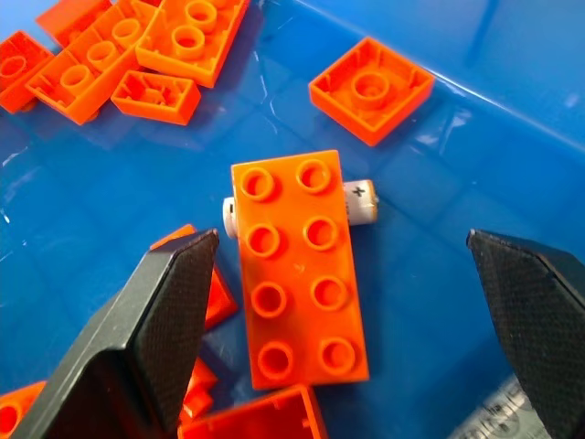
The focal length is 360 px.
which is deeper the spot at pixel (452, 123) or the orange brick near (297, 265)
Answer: The spot at pixel (452, 123).
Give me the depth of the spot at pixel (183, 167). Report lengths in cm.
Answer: 14.0cm.
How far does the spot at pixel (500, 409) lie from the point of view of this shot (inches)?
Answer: 3.6in.
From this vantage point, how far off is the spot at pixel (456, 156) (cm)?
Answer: 12.2cm.
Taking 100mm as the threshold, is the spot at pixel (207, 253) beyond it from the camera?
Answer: No.
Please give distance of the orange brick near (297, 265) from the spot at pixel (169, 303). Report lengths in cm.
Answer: 3.8cm.
